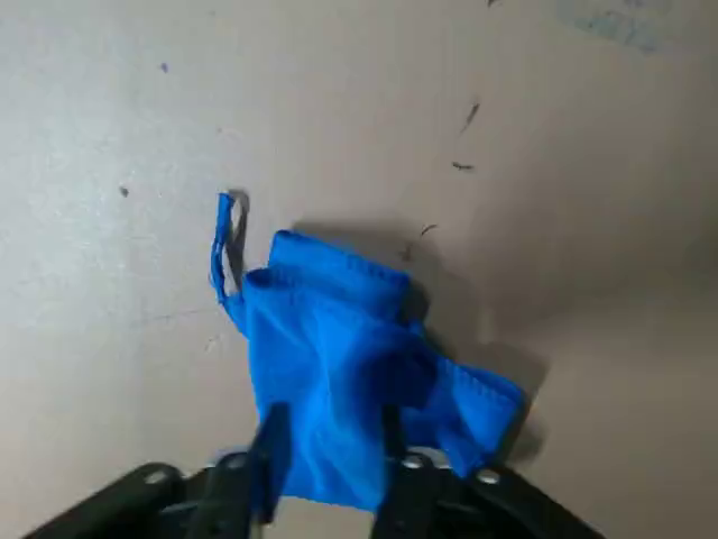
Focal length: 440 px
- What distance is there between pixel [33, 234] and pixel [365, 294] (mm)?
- About 164 mm.
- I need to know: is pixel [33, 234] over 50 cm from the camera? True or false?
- False.
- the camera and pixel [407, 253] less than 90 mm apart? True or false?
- False.
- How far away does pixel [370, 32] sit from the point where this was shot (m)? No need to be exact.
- About 0.15 m.
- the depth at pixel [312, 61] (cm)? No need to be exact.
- About 16 cm.
